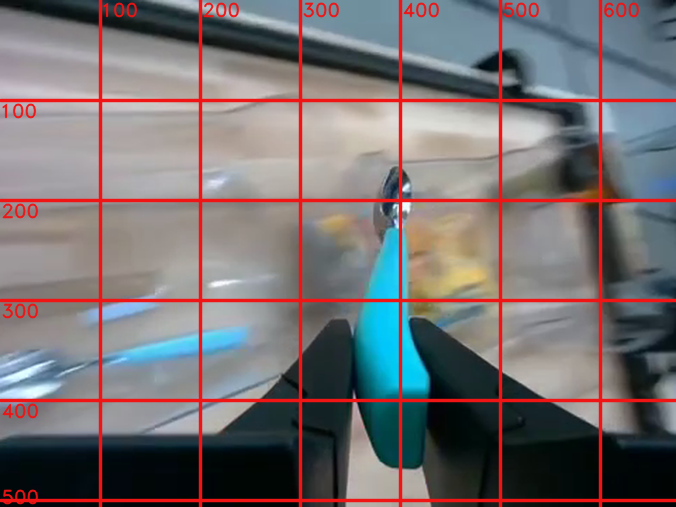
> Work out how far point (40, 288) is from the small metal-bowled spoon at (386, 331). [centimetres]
About 27.6 cm.
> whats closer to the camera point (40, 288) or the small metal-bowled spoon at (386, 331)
The small metal-bowled spoon at (386, 331).
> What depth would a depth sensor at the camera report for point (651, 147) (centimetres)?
About 323.5 cm.
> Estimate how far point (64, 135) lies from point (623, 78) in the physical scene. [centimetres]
About 385.5 cm.
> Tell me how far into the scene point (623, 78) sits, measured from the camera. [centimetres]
About 323.2 cm.
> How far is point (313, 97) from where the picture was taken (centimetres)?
About 44.2 cm.
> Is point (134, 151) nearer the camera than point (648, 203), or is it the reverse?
Point (134, 151).
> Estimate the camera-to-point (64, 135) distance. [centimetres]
About 30.9 cm.
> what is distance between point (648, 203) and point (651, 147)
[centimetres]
About 54.9 cm.
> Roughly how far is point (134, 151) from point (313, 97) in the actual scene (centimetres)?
About 18.2 cm.
